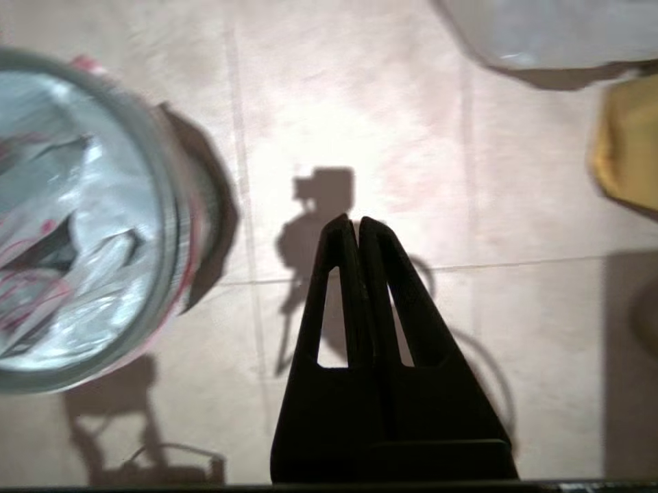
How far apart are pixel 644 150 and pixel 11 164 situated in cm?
65.1

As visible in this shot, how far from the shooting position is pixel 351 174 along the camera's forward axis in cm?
58.2

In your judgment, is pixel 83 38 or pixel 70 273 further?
pixel 83 38

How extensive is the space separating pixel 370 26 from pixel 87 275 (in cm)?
45.0

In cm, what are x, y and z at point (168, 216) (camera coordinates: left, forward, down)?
(12.1, 33.0, -2.2)

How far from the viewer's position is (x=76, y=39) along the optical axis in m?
0.576

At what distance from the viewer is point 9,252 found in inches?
16.13

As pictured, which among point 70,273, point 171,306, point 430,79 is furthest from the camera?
point 430,79

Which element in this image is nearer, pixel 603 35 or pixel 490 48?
pixel 603 35

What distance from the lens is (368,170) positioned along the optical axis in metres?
0.580

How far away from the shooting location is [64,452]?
630mm

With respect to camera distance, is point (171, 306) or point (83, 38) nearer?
point (171, 306)

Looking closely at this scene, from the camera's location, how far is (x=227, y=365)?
612 millimetres

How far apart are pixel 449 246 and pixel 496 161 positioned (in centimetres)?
12.6

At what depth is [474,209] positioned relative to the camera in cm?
58.4

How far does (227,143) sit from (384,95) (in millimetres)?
213

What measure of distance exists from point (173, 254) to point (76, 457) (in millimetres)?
489

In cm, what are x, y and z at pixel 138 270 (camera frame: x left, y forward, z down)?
(15.0, 34.2, 1.9)

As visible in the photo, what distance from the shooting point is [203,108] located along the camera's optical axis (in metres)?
0.577

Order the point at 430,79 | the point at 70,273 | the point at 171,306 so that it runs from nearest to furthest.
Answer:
the point at 171,306 → the point at 70,273 → the point at 430,79

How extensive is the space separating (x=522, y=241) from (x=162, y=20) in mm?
556

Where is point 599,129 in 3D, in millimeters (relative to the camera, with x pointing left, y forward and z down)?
(-346, 568, -151)

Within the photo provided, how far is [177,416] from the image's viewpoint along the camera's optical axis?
2.039ft
